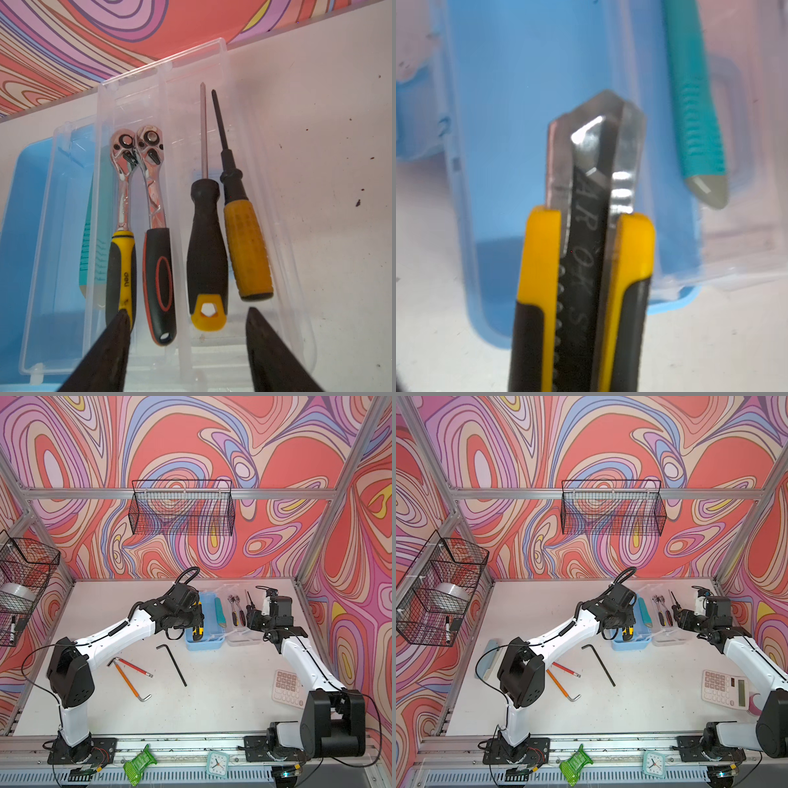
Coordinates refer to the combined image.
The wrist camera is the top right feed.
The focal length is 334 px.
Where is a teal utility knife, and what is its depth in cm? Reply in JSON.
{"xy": [691, 84], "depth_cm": 20.7}
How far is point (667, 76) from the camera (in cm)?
21.5
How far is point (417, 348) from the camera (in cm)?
22.7
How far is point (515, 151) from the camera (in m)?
0.255
